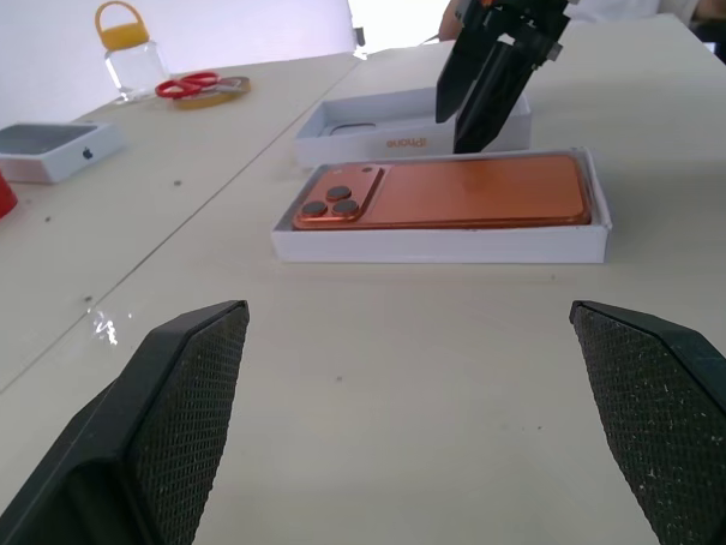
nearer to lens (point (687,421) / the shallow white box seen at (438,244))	Point (687,421)
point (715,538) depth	6.2 cm
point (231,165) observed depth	42.2 cm
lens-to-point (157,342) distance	7.4 cm
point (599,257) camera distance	22.3 cm
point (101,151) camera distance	50.7 cm
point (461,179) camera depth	27.6 cm
